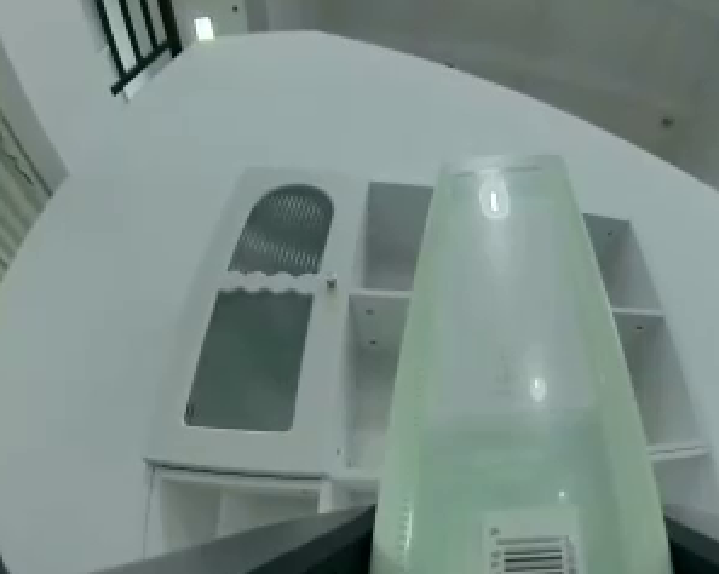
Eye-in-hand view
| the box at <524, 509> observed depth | 6.5 centimeters |
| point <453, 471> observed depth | 8.0 centimeters |
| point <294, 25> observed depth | 363.5 centimeters |
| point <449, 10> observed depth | 351.4 centimeters |
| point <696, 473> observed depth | 44.2 centimeters |
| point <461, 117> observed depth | 154.9 centimeters |
